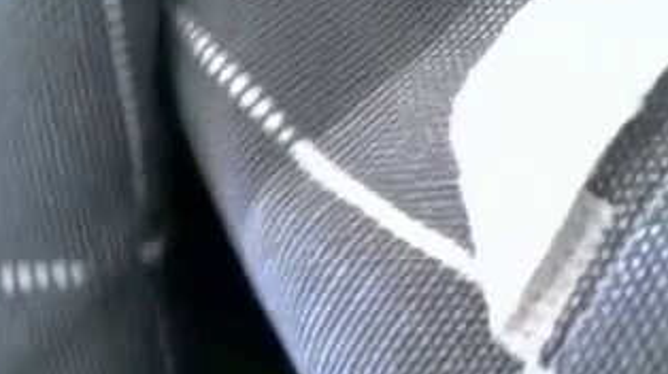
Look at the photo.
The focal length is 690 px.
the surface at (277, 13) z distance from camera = 8 cm
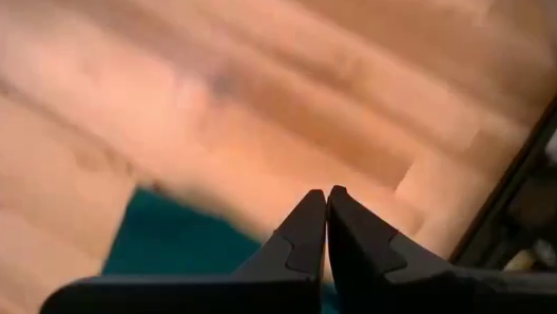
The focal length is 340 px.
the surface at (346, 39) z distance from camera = 25 cm
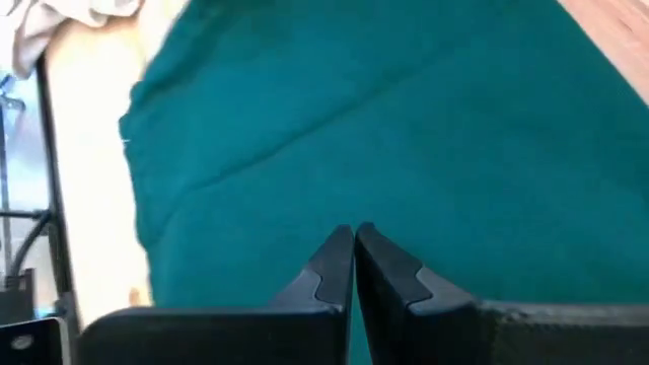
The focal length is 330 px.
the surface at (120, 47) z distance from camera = 28 cm
